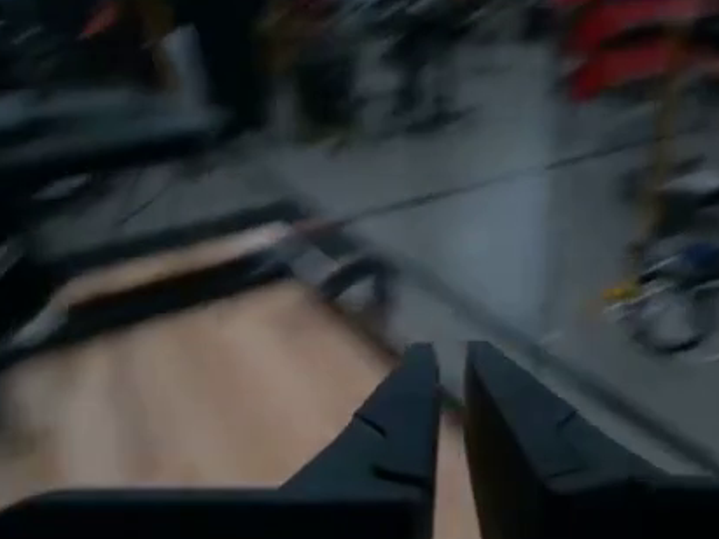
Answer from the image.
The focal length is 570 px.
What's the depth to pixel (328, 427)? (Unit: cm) roughly 50 cm
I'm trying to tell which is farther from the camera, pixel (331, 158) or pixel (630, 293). pixel (331, 158)
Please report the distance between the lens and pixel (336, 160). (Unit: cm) roughly 436 cm
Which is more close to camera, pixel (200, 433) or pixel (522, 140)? pixel (200, 433)
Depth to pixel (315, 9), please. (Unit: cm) roughly 464 cm
